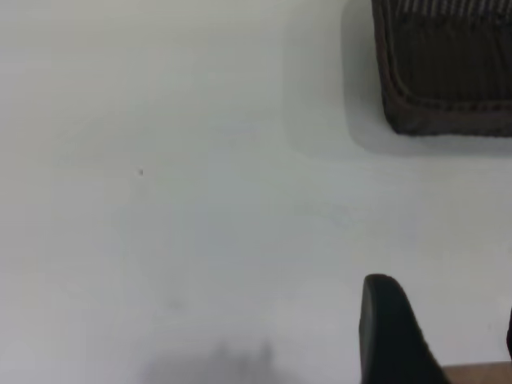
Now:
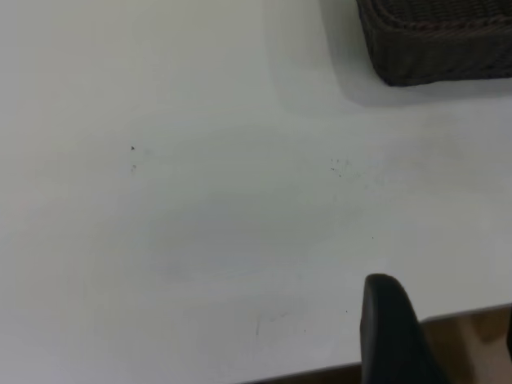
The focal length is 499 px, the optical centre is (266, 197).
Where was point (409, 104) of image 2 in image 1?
[413, 156]
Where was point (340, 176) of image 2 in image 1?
[339, 223]
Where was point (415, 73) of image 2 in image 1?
[423, 129]
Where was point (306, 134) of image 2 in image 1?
[311, 176]
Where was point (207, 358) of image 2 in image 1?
out of view
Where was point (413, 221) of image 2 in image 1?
[400, 275]
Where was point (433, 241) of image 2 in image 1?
[415, 297]
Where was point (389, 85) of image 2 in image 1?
[397, 133]
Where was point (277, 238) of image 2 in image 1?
[272, 280]
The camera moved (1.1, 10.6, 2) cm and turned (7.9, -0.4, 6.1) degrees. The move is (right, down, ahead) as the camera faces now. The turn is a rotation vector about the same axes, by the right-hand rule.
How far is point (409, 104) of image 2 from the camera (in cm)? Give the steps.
Match in image 1: (413, 156)
Lens distortion: small
With the camera's turn undone = (413, 156) rotated by (-7.9, 0.4, -6.1) degrees = (415, 209)
Parallax in y = 209 − 104 = 105 px
Pixels from centre = 209 − 197 = 12 px
Depth = (focal length × move down − pixels from centre × move ahead) / parallax = (499 × 10.6 − 12 × 2) / 105 = (5289.4 − 24) / 105 = 5265.4 / 105 = 50.1 cm
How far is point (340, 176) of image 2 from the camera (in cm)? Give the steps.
Match in image 1: (339, 223)
Lens distortion: small
With the camera's turn undone = (339, 223) rotated by (-7.9, 0.4, -6.1) degrees = (350, 285)
Parallax in y = 285 − 176 = 109 px
Pixels from centre = 285 − 197 = 88 px
Depth = (focal length × move down − pixels from centre × move ahead) / parallax = (499 × 10.6 − 88 × 2) / 109 = (5289.4 − 176) / 109 = 5113.4 / 109 = 46.9 cm
